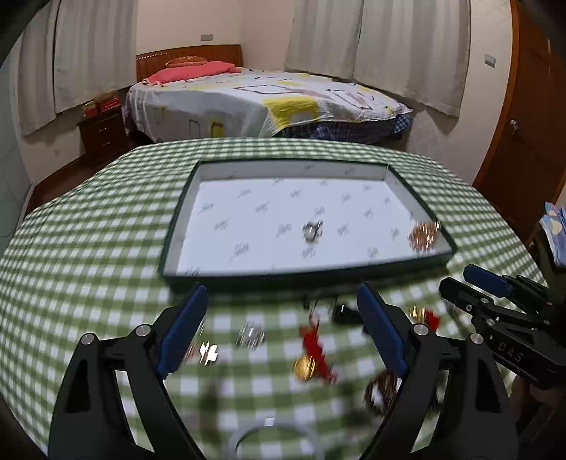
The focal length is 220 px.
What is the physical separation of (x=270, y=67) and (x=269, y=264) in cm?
262.2

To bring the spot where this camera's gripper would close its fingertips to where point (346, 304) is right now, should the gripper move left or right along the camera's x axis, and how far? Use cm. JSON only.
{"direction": "right", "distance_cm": 6.0}

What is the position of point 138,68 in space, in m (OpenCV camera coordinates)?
(-1.475, -1.625, 1.382)

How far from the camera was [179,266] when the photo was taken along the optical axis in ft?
0.68

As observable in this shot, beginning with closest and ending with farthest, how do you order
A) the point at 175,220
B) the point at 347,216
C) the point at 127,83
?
the point at 175,220
the point at 347,216
the point at 127,83

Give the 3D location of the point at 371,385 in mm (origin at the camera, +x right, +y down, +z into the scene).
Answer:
(72, 129, 133)

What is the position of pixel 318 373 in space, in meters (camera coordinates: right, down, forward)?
(0.027, 0.113, 0.141)

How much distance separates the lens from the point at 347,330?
0.17 meters

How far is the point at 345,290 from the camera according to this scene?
0.671 feet

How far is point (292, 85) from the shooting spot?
35.16 inches

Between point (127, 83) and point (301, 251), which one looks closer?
point (301, 251)

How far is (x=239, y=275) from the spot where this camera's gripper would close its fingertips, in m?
0.05

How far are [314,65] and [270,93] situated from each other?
4.816ft

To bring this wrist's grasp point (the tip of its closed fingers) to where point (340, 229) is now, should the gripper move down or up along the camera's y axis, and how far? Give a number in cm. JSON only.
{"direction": "up", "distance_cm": 3.3}

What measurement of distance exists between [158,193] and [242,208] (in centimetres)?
15.0

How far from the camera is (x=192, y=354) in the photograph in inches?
5.74

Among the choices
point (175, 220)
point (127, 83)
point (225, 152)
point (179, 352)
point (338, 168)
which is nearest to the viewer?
point (179, 352)

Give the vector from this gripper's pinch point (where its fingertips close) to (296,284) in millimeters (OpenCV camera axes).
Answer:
(12, 16, 61)

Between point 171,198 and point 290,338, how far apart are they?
0.834 ft

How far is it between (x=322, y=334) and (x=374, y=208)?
20.9 centimetres

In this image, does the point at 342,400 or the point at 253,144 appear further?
the point at 253,144

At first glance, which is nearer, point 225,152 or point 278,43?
point 225,152

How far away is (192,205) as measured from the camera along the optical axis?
0.28 metres

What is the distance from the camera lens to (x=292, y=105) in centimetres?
56.8

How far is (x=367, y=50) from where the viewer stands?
4.055 ft

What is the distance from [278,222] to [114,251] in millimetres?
216

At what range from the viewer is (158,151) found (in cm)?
46.3
